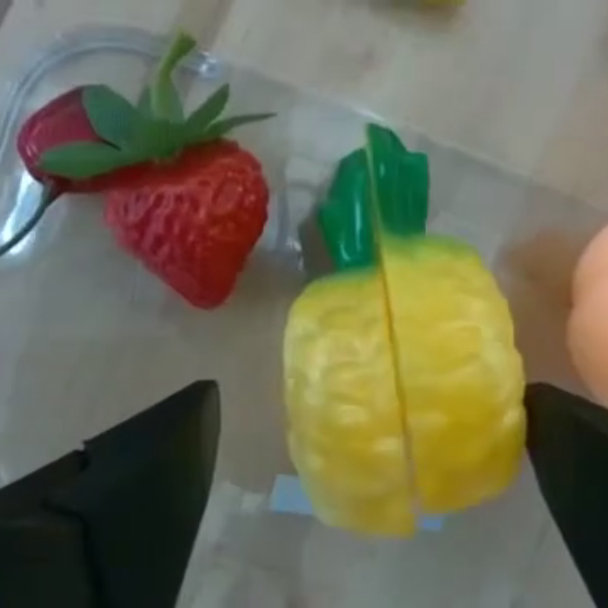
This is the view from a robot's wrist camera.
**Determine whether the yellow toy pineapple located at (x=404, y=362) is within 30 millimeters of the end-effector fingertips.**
yes

